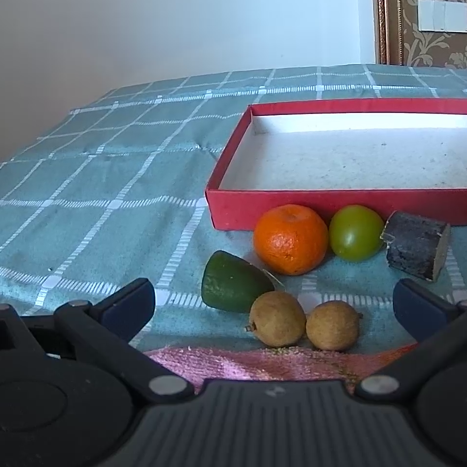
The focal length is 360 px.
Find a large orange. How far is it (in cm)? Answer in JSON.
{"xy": [290, 239], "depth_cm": 19.7}
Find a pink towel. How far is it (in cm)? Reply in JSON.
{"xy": [272, 364], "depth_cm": 14.5}
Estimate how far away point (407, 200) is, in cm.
21.9
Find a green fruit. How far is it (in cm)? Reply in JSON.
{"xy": [231, 283], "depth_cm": 17.7}
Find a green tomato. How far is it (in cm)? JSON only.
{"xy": [355, 226], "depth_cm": 20.3}
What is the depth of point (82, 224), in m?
0.281
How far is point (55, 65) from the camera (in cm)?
80.7
